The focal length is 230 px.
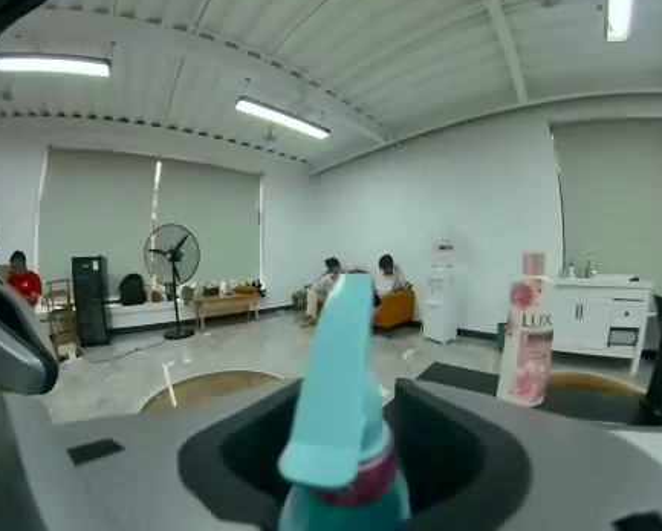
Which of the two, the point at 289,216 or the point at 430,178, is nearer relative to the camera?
the point at 430,178

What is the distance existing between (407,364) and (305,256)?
9.586 feet

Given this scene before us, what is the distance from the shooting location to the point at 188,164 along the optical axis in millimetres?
3198

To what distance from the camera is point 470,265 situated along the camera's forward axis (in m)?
2.386

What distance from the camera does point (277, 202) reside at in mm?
4026

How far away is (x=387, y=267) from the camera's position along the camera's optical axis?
9.889 feet

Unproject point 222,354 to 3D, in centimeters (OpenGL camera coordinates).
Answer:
(-111.9, -89.3, -219.7)

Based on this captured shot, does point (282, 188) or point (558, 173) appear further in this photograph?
point (282, 188)

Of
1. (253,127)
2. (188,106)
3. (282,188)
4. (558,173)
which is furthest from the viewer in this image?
(282,188)

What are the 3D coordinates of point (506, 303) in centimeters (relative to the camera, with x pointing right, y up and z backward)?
(189.9, -41.8, -207.3)

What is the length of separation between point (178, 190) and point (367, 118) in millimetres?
2910

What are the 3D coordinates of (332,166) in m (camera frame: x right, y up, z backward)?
(0.004, 1.729, -3.854)

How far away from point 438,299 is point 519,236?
112.1cm

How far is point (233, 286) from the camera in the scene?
357.2cm

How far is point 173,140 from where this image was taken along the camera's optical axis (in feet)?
9.201

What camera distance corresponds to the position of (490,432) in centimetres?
6.6

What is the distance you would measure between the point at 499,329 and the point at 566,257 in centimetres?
102.2

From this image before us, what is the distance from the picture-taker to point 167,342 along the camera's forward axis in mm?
2436

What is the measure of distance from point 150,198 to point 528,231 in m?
4.820

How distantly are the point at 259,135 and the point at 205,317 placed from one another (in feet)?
9.313

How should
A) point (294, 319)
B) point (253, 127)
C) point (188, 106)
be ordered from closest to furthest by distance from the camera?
1. point (188, 106)
2. point (253, 127)
3. point (294, 319)

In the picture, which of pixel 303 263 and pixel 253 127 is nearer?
pixel 253 127

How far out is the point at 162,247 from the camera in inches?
101.52
